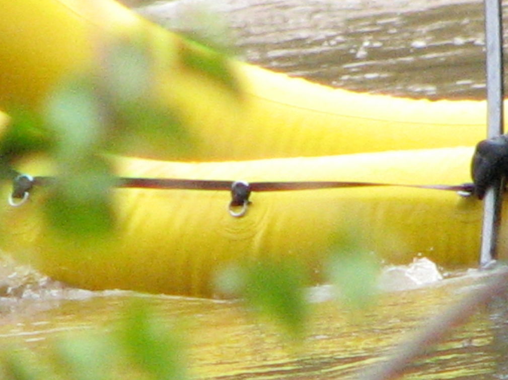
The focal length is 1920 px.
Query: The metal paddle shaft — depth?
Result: 4.9 m
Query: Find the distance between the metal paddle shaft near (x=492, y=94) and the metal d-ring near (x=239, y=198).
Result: 0.7 m
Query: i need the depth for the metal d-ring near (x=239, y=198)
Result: 4.8 m
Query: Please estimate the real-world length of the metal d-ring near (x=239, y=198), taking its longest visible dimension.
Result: 0.1 m
